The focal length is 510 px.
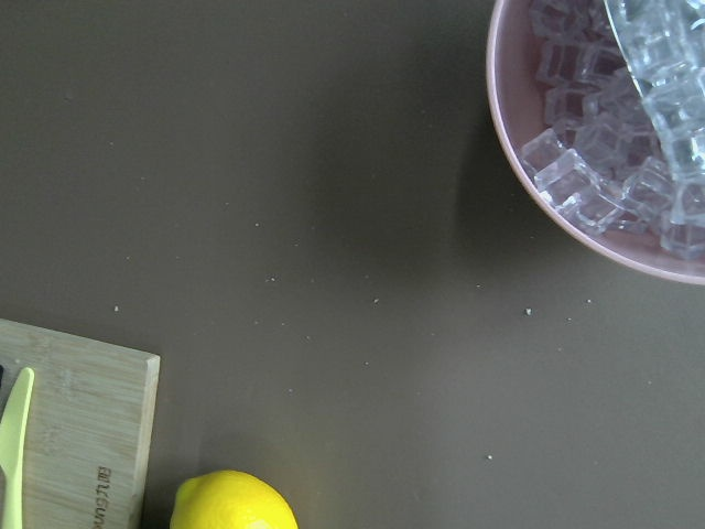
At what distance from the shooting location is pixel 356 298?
34.9cm

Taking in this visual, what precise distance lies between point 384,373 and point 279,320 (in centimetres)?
8.2

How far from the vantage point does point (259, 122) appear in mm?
356

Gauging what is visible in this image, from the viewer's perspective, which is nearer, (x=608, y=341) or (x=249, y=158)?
(x=608, y=341)

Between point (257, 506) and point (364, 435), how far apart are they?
0.08 meters

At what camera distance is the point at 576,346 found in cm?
32.6

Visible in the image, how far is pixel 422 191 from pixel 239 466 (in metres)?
0.23

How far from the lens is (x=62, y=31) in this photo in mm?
379

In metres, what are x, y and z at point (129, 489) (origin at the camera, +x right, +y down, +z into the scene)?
(-0.162, 0.163, 0.366)

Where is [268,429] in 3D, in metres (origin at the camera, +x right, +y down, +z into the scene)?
(-0.061, 0.119, 0.363)

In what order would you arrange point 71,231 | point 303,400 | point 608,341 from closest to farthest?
point 608,341, point 303,400, point 71,231

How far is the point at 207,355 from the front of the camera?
14.52 inches

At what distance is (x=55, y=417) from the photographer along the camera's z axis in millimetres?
372

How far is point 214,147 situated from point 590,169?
24.5cm

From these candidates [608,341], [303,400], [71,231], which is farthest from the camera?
[71,231]

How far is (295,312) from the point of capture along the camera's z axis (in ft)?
1.17

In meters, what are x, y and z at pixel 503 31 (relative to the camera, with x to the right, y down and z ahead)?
(0.072, -0.110, 0.243)

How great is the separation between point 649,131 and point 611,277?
0.10m

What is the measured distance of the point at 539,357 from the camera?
330 mm

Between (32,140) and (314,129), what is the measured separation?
220 mm

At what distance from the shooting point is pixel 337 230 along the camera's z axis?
35.0 cm

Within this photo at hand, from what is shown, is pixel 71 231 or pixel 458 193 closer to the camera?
pixel 458 193

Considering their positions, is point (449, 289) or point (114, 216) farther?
point (114, 216)
